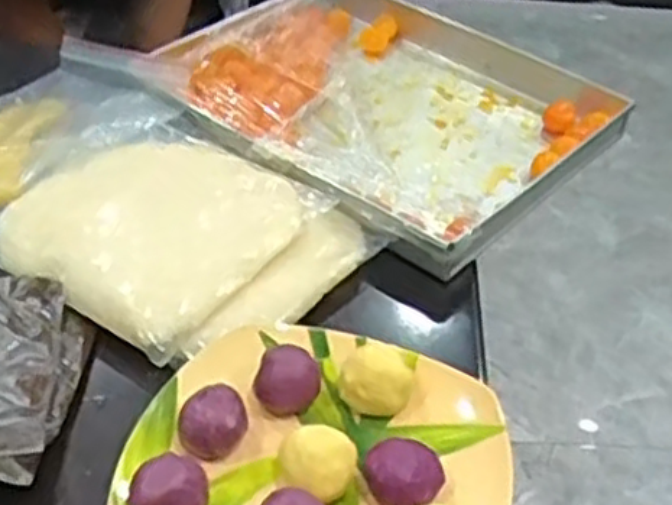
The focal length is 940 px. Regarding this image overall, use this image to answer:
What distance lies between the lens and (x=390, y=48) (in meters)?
0.987

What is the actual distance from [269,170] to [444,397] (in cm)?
25.1

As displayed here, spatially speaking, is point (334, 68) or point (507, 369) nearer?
point (334, 68)

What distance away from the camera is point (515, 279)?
74.50 inches

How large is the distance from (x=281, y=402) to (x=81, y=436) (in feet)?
0.405

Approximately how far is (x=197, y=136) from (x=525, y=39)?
2.188 meters

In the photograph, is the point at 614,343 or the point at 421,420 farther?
the point at 614,343

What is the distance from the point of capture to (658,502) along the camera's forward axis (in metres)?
1.474

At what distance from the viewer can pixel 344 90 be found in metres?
0.831

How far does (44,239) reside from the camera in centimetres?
67.3

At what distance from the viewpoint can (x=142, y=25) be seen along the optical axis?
228.0 centimetres

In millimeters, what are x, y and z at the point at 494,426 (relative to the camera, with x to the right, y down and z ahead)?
(98, 107, 575)

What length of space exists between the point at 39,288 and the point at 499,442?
32.4 cm

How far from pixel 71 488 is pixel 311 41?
21.12 inches

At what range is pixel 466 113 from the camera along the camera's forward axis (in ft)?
2.900

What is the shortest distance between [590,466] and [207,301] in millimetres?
1035

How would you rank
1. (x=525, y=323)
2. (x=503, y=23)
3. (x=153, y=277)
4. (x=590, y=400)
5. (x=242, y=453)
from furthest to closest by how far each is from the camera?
(x=503, y=23) → (x=525, y=323) → (x=590, y=400) → (x=153, y=277) → (x=242, y=453)

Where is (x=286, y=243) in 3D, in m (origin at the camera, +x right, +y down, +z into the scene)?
(-0.036, -0.006, 0.691)

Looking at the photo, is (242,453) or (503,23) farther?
(503,23)

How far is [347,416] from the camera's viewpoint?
59.4cm

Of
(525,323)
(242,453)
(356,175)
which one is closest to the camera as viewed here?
(242,453)

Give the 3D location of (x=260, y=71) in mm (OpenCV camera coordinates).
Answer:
(-71, -170, 882)

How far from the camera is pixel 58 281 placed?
25.54 inches
